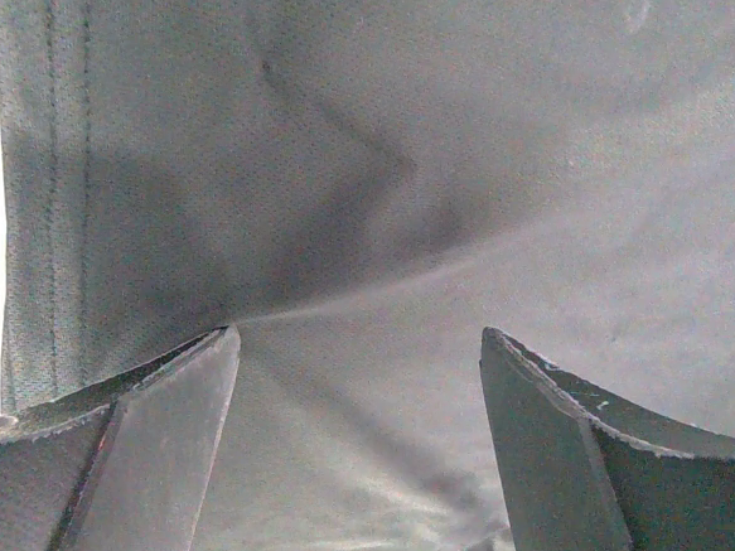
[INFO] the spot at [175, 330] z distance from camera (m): 0.14
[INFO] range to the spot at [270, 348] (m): 0.16
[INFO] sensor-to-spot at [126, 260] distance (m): 0.13
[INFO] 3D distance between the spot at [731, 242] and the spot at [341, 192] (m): 0.19
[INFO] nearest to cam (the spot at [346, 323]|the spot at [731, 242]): spot at [346, 323]
